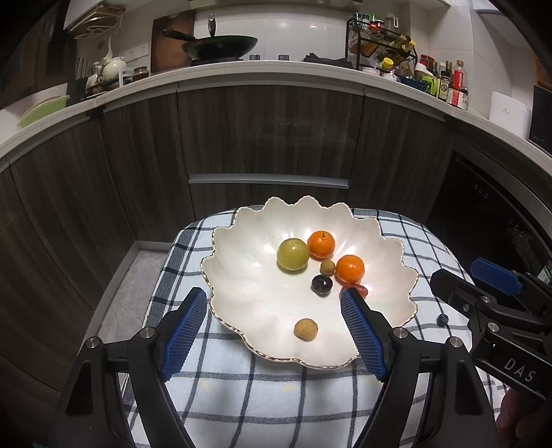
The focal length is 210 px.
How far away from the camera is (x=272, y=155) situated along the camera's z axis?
66.7 centimetres

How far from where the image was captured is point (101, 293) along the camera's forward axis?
0.662 m

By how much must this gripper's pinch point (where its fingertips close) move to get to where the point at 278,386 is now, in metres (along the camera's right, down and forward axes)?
(0.006, 0.135, 0.064)

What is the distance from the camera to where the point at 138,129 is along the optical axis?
582 mm

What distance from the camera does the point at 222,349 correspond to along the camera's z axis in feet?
0.738

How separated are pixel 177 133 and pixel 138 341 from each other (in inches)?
28.35

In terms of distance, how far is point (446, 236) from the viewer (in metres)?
0.622

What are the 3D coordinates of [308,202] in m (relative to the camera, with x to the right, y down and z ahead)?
(0.063, -0.058, 0.370)

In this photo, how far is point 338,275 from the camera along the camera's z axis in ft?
0.970

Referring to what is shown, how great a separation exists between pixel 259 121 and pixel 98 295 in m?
0.916

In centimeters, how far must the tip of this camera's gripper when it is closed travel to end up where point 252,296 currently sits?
16.0

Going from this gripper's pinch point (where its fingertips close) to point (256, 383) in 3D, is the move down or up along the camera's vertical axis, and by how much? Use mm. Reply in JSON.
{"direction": "down", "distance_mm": 132}

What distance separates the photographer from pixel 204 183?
73.2 cm

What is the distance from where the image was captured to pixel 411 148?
23.71 inches

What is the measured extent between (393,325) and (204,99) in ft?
2.359

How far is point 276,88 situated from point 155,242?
2.857 feet

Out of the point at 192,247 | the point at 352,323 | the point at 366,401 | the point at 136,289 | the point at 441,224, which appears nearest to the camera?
the point at 352,323

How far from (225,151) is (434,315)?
0.713m

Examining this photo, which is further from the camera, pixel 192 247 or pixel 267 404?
pixel 192 247

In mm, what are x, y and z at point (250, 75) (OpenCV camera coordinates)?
(-68, -469, 493)

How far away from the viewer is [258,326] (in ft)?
0.777

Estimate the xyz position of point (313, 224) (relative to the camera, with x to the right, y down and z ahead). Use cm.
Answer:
(7.1, -1.8, 37.3)

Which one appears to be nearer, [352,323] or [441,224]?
[352,323]

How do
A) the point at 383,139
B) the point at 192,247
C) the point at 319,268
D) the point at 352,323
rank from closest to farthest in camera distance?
the point at 352,323, the point at 319,268, the point at 192,247, the point at 383,139

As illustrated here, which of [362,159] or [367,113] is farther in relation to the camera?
[362,159]

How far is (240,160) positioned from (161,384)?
703 millimetres

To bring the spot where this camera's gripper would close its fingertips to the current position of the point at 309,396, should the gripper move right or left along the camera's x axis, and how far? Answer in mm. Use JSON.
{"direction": "right", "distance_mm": 41}
